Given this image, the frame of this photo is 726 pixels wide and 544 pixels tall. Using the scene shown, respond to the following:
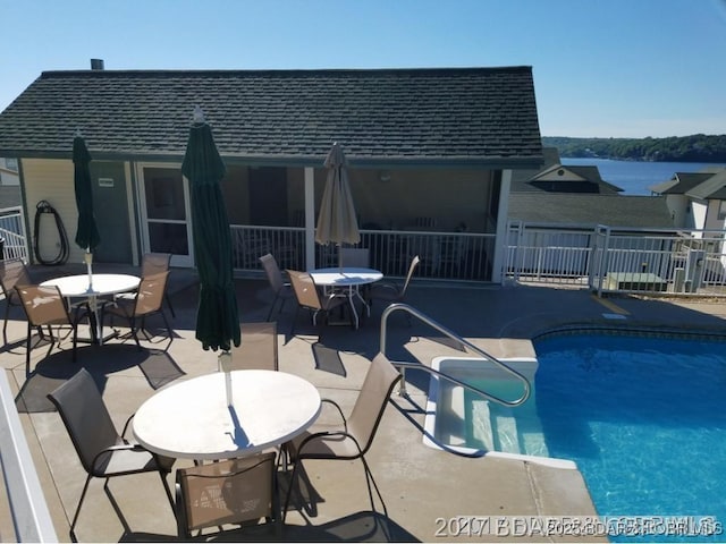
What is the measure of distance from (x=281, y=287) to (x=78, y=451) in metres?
4.64

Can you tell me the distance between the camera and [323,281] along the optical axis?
7.12 metres

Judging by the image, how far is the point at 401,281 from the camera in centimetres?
972

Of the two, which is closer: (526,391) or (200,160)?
(200,160)

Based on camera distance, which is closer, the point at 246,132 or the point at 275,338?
the point at 275,338

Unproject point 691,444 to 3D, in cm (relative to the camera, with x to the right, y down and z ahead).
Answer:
(329, 174, 507)

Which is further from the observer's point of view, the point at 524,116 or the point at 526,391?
the point at 524,116

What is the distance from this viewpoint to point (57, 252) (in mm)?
10844

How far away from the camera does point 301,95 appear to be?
11.2 m

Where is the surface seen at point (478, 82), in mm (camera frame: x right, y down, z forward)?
(2457, -4055, 10797)

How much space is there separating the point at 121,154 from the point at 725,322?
1097 centimetres

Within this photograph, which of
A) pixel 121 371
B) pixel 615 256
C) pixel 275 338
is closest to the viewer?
pixel 275 338

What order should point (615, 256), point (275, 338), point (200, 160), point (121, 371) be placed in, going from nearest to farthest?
1. point (200, 160)
2. point (275, 338)
3. point (121, 371)
4. point (615, 256)

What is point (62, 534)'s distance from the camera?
10.3 ft

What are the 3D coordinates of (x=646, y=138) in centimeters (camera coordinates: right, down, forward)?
(4301, -2025, 7688)

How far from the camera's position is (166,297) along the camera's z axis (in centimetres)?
767

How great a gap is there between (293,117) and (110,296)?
17.3ft

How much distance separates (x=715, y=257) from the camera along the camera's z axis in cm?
955

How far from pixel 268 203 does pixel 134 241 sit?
12.9 ft

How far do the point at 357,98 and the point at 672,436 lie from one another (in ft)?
28.2

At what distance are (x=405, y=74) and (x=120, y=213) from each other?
684 centimetres

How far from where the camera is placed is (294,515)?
3361 mm

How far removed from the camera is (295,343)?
6582mm
